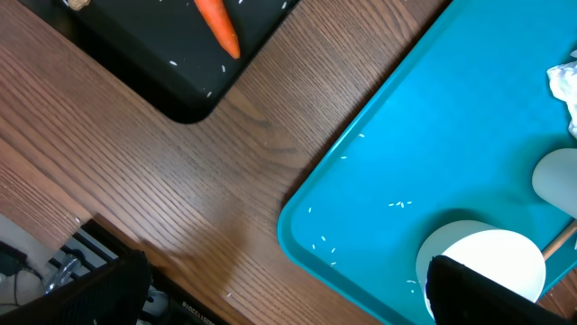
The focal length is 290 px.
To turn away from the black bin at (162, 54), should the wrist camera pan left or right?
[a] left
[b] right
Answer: b
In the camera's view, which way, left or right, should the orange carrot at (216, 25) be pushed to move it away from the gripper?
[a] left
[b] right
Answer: a
